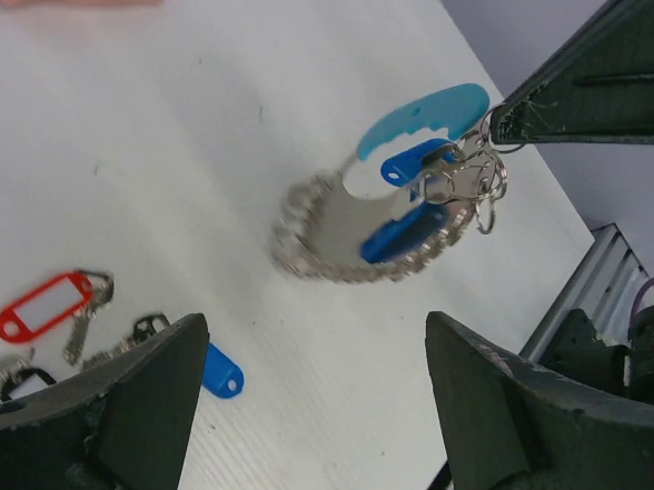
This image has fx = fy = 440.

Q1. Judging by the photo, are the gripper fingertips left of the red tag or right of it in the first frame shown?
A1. Right

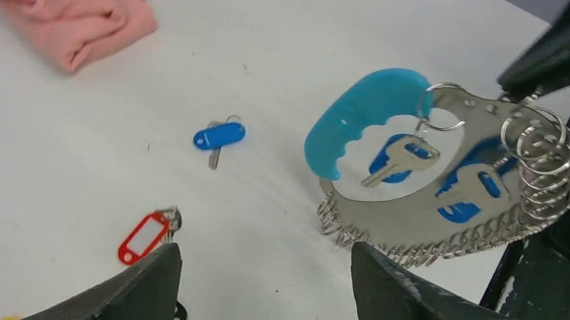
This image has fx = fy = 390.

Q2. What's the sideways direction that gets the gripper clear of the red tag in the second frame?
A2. Right

